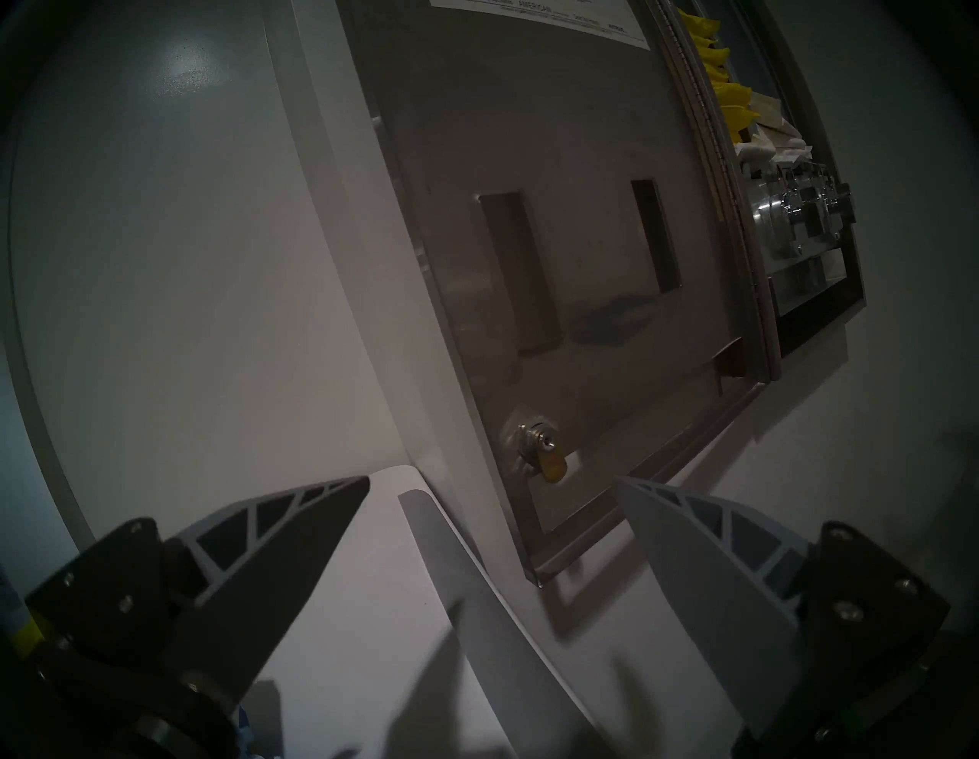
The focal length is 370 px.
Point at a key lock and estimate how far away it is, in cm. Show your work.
Position in the image: (538, 438)
Endpoints: (533, 423), (550, 483)
Size in the image = √((550 − 533)² + (483 − 423)²) = 62 px
True size ≈ 3.3 cm
Depth = focal length × true size / size in the image = 370 × 3.3 / 62 = 19.7 cm
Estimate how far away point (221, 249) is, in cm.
42.0
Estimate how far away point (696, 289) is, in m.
0.28
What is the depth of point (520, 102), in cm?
19.4
